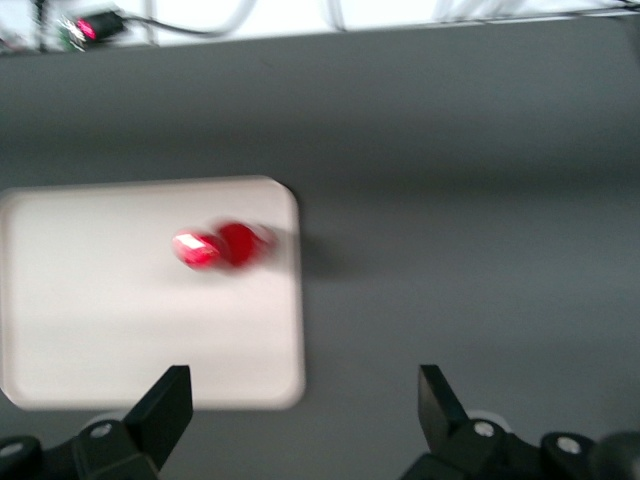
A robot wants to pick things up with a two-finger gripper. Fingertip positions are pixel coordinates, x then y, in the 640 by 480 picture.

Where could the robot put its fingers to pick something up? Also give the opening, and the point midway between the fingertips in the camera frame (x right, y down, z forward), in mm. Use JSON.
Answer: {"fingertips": [[220, 277], [227, 211]], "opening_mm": 65, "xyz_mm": [-100, 4, 382]}

